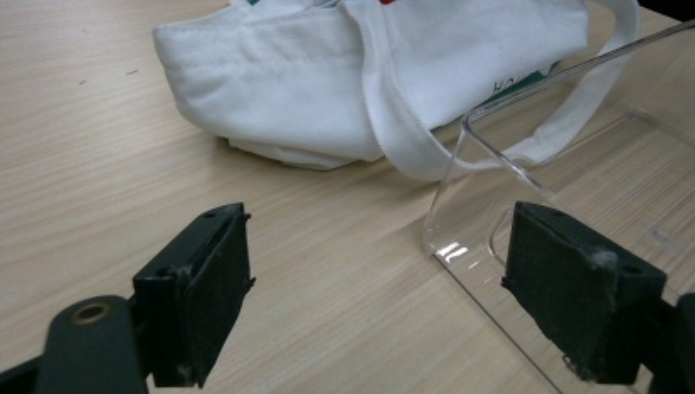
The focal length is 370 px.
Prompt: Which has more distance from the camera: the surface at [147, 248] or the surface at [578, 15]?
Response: surface at [578, 15]

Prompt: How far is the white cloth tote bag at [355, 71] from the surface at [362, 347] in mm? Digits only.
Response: 145

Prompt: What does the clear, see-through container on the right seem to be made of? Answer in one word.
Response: Plastic

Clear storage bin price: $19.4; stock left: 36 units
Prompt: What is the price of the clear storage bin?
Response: The clear storage bin costs $19.4.

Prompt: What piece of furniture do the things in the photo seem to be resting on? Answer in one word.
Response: Table

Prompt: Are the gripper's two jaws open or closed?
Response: Open, with nothing between them

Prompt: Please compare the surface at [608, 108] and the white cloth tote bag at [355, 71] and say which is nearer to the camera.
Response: white cloth tote bag at [355, 71]

